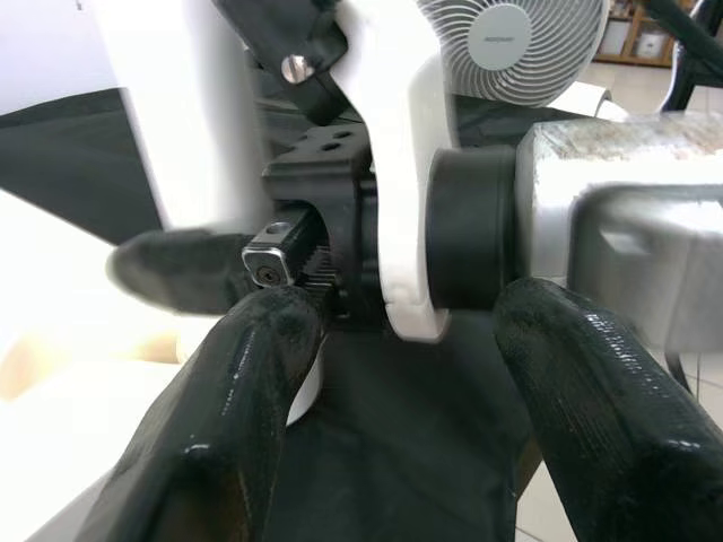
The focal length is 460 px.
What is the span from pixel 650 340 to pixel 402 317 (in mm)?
55

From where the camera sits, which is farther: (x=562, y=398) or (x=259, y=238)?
(x=259, y=238)

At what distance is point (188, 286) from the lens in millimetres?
147

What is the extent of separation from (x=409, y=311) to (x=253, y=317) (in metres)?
0.05

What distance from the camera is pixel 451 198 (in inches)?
4.44

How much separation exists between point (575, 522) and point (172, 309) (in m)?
0.13

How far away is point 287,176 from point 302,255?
0.02m

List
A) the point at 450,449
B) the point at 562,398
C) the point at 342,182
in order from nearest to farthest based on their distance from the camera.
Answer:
the point at 562,398, the point at 342,182, the point at 450,449

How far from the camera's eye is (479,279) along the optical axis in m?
0.11

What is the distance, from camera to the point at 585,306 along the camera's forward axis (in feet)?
0.25

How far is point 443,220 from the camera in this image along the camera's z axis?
0.11 metres

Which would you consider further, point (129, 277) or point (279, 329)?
point (129, 277)

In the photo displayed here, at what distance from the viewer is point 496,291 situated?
114mm

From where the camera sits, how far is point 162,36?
12.9 centimetres

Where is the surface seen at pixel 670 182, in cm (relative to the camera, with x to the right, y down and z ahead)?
(5.6, -1.6, 8.6)

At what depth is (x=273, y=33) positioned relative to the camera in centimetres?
9.6

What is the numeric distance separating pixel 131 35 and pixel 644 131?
0.13m

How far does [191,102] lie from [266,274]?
0.200ft

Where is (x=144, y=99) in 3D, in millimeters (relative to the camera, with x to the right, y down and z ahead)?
(-67, -52, 140)

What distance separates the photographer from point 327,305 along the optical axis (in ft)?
0.41

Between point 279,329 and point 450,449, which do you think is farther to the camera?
point 450,449

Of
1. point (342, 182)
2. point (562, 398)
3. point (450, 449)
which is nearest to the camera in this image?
point (562, 398)

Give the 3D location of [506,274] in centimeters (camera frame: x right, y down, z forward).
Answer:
(3.4, 0.1, 11.2)
